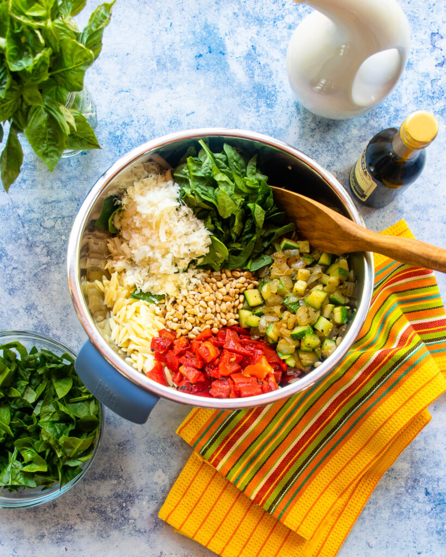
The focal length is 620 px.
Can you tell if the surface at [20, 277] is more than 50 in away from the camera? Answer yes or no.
No
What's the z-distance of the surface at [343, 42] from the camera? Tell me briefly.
Roughly 18.2 in from the viewpoint.
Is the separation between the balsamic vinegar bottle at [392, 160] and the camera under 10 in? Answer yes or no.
No
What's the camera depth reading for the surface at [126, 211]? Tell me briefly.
Around 20.1 in.
